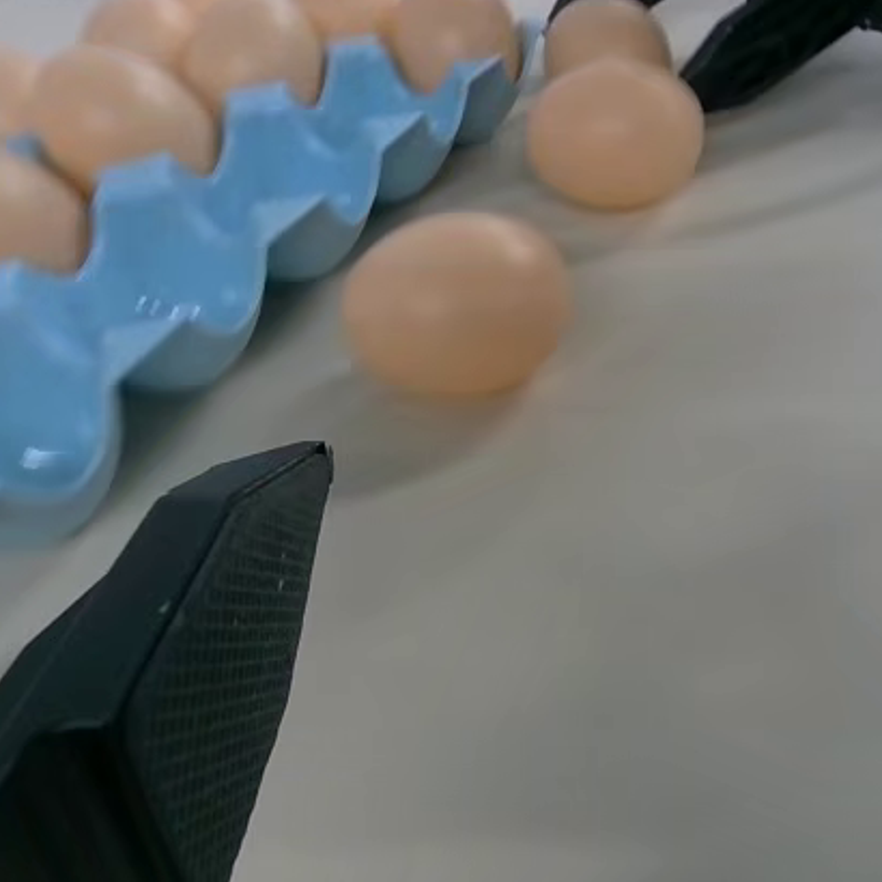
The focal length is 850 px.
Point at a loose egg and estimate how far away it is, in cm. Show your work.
Location: (454, 304)
Endpoints: (343, 295), (568, 315)
Apparent size = √((568 - 343)² + (315 - 295)²) = 226 px
Physical size ≈ 4.8 cm
Distance = focal length · physical size / apparent size = 850 · 4.8 / 226 = 18.1 cm
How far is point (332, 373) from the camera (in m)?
0.204
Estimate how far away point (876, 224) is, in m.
0.229
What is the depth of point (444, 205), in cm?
25.6
